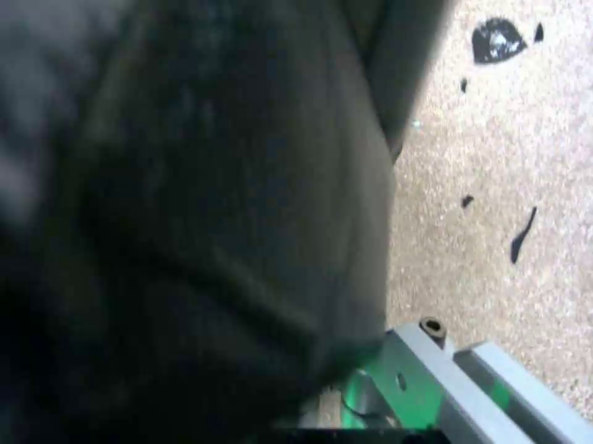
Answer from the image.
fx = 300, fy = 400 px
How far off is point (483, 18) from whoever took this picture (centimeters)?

38.0 cm

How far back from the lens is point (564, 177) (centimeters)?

32.4 cm

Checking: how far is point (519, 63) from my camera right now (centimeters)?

35.9 cm

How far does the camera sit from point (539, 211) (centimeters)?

32.1 cm

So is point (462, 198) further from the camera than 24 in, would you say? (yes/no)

No

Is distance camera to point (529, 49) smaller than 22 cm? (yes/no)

No

